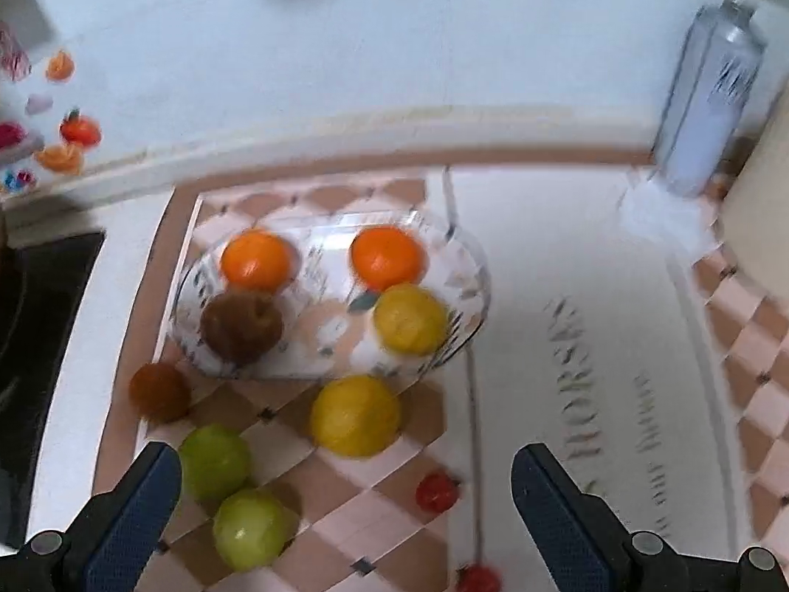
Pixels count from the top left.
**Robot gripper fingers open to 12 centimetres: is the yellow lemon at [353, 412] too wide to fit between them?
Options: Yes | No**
No

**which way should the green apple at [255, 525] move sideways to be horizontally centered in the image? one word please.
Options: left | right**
right

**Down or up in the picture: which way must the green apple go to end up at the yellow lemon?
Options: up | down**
up

